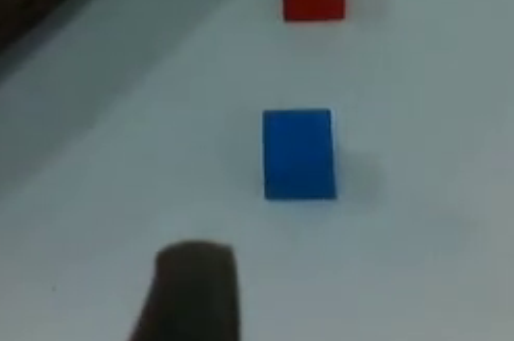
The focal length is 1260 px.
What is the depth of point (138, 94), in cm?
57.9
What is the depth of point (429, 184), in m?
0.528
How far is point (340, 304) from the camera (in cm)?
48.7
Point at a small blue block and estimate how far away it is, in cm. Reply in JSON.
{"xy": [298, 138], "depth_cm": 51.6}
